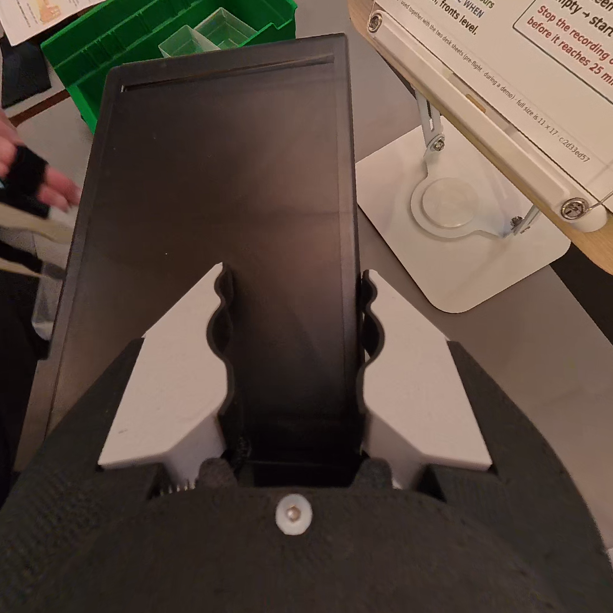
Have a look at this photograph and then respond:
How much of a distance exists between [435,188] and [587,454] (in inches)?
11.97

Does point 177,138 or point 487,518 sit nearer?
point 487,518

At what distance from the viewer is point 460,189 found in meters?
0.364

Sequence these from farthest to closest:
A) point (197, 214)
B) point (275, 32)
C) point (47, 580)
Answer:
point (275, 32) > point (197, 214) > point (47, 580)

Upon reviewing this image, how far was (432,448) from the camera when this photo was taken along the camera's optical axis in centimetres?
6.5

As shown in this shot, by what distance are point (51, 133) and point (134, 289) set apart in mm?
553

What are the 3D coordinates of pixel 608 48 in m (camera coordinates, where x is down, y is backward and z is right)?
(-0.135, -0.164, 0.157)

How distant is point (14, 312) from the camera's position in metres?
0.416

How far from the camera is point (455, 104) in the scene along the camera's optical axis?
0.200 metres

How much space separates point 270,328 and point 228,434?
0.069 metres

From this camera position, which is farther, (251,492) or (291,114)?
(291,114)

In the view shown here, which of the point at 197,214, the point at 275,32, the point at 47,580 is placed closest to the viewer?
the point at 47,580

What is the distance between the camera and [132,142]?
0.586 feet

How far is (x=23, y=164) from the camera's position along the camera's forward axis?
23.7 cm

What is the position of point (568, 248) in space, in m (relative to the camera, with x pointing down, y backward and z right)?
(-0.062, -0.338, 0.278)

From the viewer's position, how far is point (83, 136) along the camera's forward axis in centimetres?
48.2

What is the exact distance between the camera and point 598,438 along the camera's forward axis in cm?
29.7

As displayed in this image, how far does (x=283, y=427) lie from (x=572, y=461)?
0.317 m

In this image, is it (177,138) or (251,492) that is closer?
(251,492)

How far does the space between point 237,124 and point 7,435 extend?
0.470 m

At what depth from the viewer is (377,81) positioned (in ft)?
1.407

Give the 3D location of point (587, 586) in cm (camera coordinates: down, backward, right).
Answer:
(4.1, -4.8, 4.1)

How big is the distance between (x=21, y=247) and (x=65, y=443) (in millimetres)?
327
